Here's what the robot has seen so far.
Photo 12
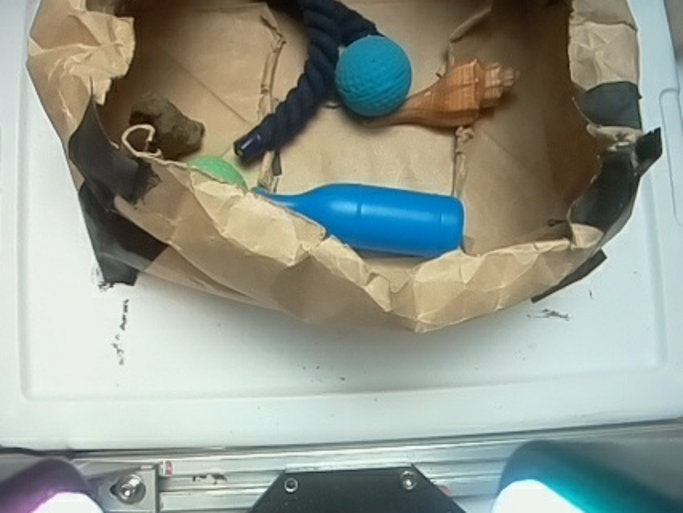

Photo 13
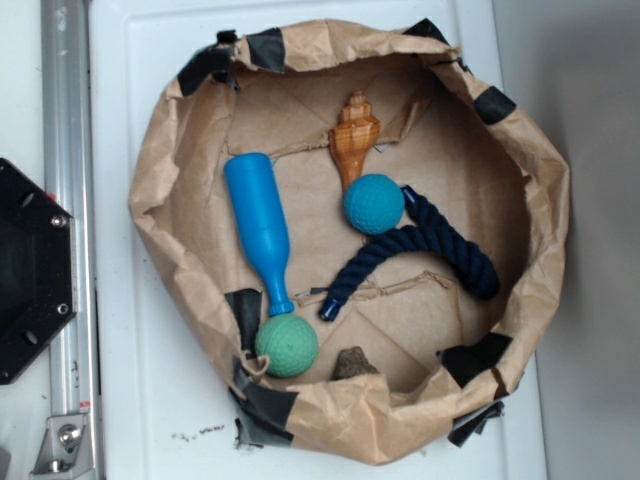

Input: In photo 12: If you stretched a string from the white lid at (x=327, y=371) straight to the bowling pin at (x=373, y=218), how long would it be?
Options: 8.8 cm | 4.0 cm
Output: 8.8 cm
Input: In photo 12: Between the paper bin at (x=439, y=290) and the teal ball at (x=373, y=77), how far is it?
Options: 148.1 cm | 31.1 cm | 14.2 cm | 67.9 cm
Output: 14.2 cm
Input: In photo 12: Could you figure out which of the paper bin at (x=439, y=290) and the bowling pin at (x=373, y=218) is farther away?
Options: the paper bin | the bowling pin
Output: the bowling pin
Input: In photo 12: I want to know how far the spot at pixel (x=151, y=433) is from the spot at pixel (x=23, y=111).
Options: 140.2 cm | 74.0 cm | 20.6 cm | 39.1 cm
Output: 20.6 cm
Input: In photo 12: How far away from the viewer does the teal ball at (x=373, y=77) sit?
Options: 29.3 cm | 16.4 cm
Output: 29.3 cm
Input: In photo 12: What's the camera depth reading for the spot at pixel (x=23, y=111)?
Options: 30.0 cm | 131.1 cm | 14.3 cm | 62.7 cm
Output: 30.0 cm
